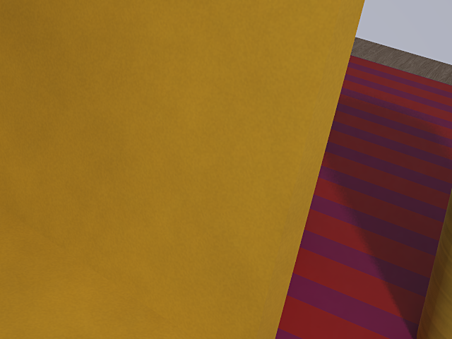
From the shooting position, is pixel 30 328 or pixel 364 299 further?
pixel 364 299

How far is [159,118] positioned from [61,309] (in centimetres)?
5.8

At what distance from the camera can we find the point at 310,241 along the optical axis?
274 mm

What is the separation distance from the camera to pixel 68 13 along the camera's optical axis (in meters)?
0.195

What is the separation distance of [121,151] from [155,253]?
0.094 ft

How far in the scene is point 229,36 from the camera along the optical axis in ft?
0.538

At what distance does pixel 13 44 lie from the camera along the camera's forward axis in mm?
212

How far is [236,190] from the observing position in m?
0.173

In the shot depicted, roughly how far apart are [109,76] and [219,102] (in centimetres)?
3.6

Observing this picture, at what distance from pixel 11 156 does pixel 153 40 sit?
0.239 feet

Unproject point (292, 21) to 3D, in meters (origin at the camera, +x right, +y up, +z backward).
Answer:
(0.014, 0.031, -0.153)

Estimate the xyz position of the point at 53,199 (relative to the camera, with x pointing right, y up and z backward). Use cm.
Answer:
(-5.1, -0.9, -21.7)

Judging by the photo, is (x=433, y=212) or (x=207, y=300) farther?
(x=433, y=212)

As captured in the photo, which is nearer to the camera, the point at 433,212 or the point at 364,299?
the point at 364,299

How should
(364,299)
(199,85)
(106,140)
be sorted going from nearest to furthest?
(199,85) < (106,140) < (364,299)

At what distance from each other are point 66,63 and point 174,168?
0.147ft

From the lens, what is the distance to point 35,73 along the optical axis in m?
0.209

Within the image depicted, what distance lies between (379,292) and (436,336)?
0.039 metres

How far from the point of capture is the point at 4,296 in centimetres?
19.5

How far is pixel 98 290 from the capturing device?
0.205 m

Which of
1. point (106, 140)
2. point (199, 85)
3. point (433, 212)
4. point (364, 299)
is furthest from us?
point (433, 212)

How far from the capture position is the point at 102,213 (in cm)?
20.5

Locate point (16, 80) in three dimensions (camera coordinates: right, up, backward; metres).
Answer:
(-0.062, 0.026, -0.215)
